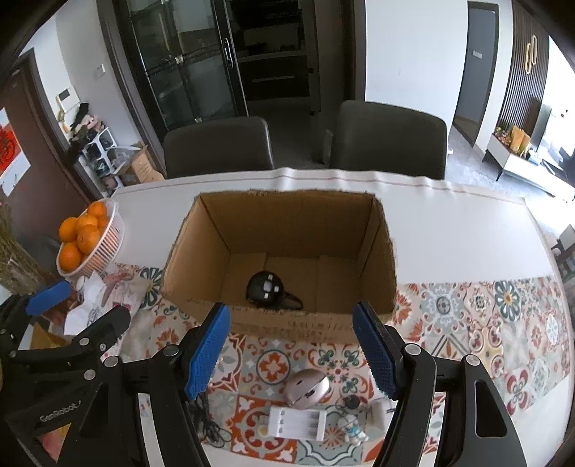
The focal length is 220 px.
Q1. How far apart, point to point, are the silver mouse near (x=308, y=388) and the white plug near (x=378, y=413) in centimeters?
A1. 10

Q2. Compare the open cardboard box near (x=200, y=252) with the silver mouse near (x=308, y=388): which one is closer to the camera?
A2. silver mouse

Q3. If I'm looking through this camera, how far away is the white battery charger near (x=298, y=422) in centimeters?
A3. 21

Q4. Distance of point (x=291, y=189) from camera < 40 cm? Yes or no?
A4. No.

